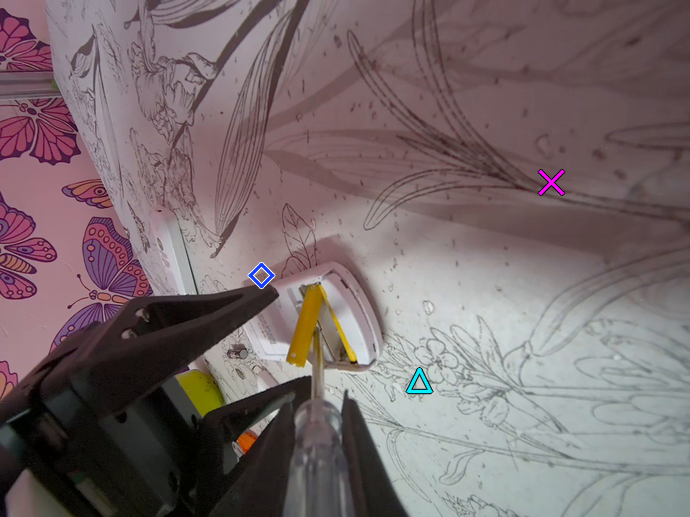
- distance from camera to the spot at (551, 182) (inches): 3.4
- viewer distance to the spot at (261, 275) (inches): 8.8
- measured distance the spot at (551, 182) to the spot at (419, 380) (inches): 4.1
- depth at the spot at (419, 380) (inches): 6.0
